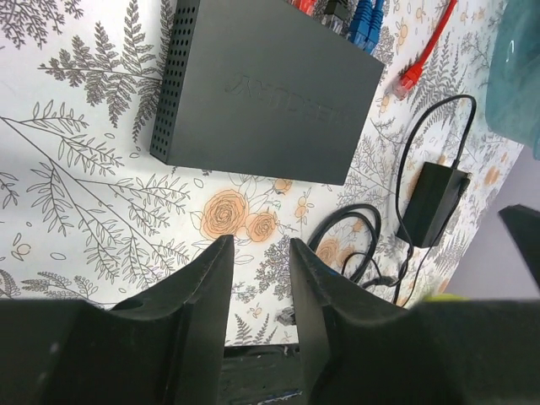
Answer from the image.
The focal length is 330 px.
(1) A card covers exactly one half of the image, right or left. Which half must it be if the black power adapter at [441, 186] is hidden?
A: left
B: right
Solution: B
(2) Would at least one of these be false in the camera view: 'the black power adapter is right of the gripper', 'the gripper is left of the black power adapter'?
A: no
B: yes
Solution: A
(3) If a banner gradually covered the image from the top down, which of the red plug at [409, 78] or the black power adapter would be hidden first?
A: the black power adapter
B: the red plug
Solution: B
